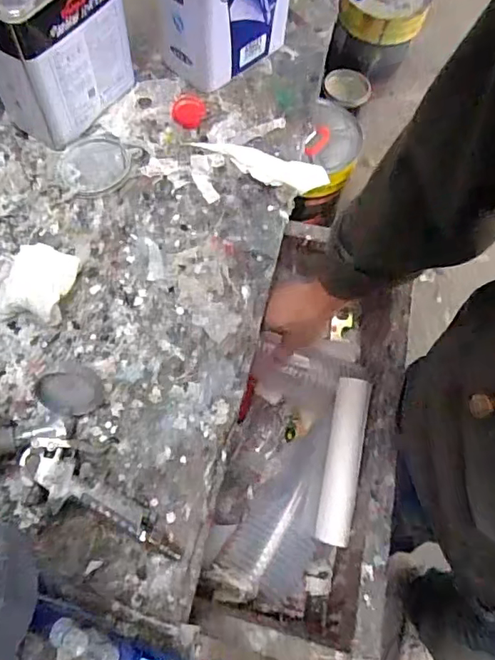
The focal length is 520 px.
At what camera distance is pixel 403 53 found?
156.0 centimetres

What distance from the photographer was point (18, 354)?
1.787ft

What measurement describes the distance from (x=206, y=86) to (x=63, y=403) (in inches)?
18.99

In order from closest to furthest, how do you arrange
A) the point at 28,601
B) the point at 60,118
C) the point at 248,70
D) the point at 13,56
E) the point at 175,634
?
the point at 28,601 < the point at 175,634 < the point at 13,56 < the point at 60,118 < the point at 248,70

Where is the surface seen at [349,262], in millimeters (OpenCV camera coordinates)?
(99, -70, 522)

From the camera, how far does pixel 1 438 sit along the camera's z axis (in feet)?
1.549

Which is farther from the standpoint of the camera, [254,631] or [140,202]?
[140,202]

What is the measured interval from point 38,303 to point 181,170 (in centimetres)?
25.2

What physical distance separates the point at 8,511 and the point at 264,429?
360 mm

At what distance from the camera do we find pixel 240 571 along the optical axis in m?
0.640

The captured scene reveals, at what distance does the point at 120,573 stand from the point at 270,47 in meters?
0.687

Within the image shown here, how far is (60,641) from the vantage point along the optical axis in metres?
0.357

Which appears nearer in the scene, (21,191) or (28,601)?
(28,601)

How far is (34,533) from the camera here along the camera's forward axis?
47.2 cm

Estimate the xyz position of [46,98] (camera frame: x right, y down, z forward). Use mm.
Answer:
(-241, -279, 578)

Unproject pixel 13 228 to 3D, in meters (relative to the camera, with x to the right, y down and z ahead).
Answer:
(-0.285, -0.126, 0.602)

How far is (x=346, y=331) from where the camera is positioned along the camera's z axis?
0.800 meters

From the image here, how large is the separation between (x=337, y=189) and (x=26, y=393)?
973mm

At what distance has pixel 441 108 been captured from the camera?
344 mm

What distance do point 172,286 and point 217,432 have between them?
0.167 meters

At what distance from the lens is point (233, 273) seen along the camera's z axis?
0.598m

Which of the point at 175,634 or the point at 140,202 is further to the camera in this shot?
the point at 140,202

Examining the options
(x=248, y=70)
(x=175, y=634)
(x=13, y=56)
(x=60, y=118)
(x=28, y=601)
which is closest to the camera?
(x=28, y=601)
